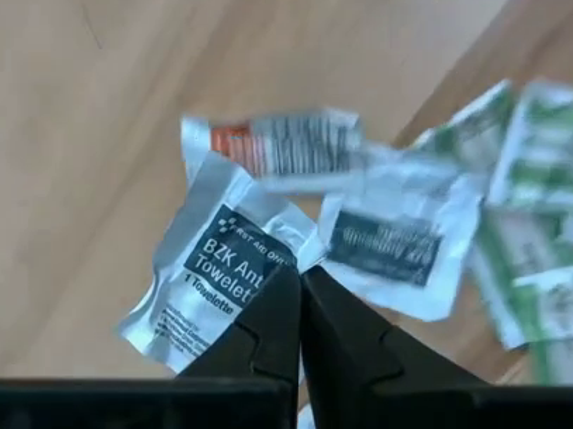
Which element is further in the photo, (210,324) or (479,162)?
(479,162)

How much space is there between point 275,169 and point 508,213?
0.082 meters

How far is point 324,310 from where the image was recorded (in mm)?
81

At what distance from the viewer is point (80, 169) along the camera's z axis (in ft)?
0.547

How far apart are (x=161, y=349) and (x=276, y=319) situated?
0.178 feet

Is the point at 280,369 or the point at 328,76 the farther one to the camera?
the point at 328,76

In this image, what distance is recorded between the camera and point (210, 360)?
6.3cm

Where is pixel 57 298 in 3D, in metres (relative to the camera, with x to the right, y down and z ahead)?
(-0.093, 0.034, 0.178)

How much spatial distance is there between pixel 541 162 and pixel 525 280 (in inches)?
1.64

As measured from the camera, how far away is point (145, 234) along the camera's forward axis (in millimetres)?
170

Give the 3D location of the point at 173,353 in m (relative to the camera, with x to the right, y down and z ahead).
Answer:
(-0.029, 0.036, 0.117)

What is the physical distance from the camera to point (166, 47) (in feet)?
0.513

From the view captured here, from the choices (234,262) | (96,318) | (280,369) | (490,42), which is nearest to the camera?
(280,369)

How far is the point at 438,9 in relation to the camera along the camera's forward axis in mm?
150

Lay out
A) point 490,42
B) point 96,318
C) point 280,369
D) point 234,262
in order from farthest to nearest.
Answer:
point 96,318
point 490,42
point 234,262
point 280,369

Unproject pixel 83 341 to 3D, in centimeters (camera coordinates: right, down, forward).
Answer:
(-8.3, 5.2, 18.1)

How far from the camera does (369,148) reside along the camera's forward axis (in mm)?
159

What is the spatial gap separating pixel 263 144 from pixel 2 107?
0.100 m

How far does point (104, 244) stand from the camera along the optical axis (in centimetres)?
17.2

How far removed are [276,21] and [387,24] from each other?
37 mm

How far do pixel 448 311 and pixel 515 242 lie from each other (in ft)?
0.109

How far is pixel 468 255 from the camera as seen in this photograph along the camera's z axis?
16.4 centimetres

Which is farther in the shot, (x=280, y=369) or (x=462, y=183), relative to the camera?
(x=462, y=183)
